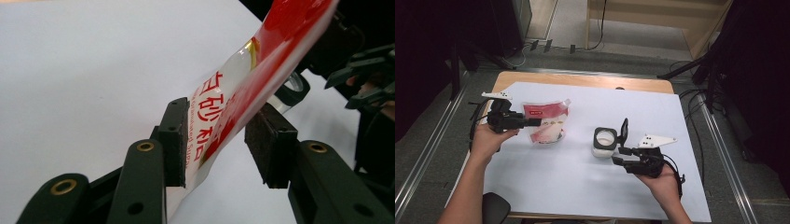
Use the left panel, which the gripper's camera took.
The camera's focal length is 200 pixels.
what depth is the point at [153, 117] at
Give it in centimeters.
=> ~24.3cm.
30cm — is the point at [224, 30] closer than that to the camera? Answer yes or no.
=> No.
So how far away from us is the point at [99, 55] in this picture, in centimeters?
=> ~25.7cm.
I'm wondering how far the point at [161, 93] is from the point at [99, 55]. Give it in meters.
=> ~0.092m.
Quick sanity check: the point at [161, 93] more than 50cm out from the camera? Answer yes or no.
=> No.
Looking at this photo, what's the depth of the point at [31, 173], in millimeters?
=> ~162mm.
